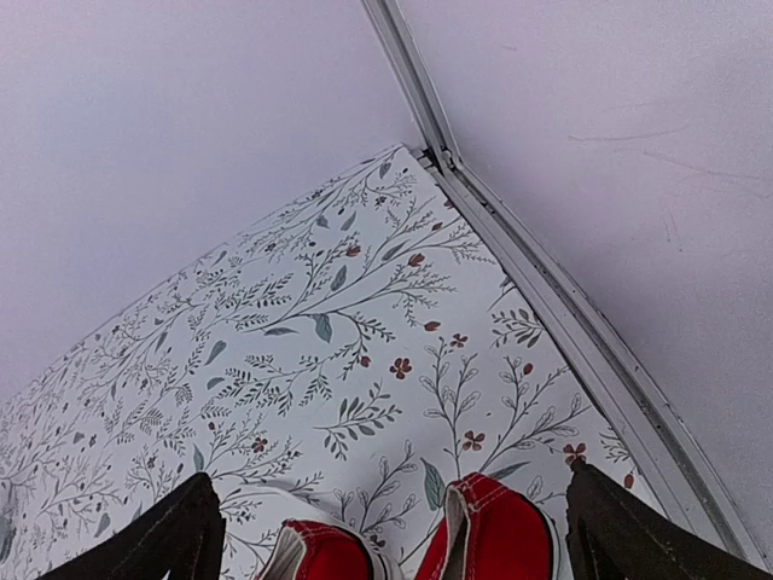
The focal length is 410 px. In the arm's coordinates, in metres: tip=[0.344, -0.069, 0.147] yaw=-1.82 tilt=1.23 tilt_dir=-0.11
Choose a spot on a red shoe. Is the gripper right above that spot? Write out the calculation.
Red shoe: at (492, 537)
Where the gripper would land: (464, 535)
Offset right in the image ≈ 0.008 m
Offset up in the image ≈ -0.001 m
Image right, in the arm's axes = (cos(yaw), sin(yaw)) = (cos(-1.82), sin(-1.82)) = (-0.247, -0.969)
Image up, in the arm's axes = (-sin(yaw), cos(yaw)) = (0.969, -0.247)
Move = offset right × image right + offset up × image up = 0.008 × (-0.247, -0.969) + (-0.001) × (0.969, -0.247) = (-0.003, -0.008) m
New position = tip + move = (0.344, -0.069) + (-0.003, -0.008) = (0.341, -0.077) m
Length of the move = √((-0.003)² + (-0.008)²) = 0.009 m
Lined up (within 0.02 m)? 0.009 < 0.02, so yes
